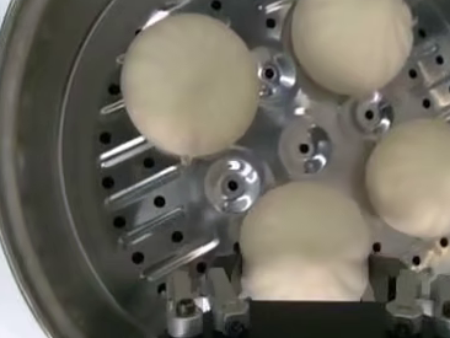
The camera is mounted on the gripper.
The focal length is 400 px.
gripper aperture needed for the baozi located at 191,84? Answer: I'd estimate 7 centimeters.
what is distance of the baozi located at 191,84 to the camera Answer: Maybe 20 centimeters.
